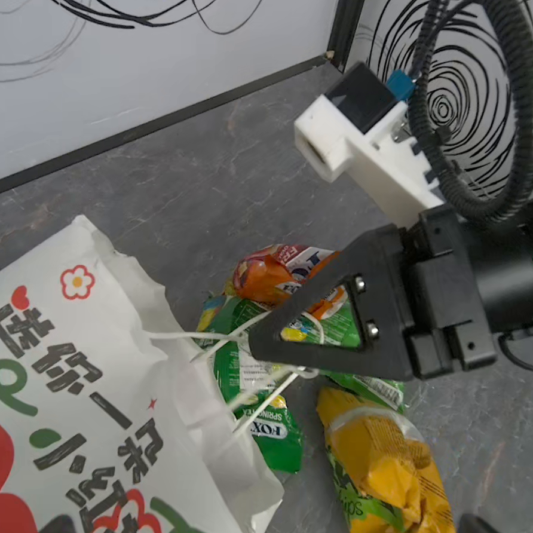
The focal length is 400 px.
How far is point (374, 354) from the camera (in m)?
0.185
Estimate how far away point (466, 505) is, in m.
0.374
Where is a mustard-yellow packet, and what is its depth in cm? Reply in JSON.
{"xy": [389, 486], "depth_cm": 25.8}
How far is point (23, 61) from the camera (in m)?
0.433
